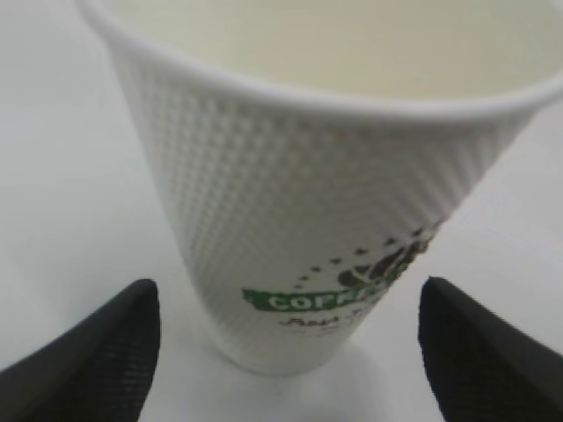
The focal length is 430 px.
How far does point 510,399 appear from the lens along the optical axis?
2.91 inches

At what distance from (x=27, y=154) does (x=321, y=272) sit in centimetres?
18.5

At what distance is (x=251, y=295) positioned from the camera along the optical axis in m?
0.099

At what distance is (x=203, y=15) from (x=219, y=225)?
69 millimetres

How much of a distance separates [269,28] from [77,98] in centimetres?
16.2

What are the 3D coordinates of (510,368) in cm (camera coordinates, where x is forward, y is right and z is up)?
(7.4, 3.9, -2.9)

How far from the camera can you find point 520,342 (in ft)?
0.265

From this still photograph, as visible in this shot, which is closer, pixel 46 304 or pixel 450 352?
pixel 450 352

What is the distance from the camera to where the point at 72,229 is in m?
0.182

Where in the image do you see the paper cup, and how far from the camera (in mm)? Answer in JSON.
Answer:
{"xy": [299, 202], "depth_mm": 67}

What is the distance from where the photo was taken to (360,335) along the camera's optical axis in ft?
0.520

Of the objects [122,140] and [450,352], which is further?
[122,140]

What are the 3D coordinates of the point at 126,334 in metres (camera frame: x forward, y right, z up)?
(0.092, -0.033, -0.029)

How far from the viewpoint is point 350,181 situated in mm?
62

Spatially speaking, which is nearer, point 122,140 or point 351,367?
point 351,367

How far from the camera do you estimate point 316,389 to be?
5.65 inches

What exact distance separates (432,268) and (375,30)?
105 mm

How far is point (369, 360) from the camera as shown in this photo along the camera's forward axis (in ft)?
0.499
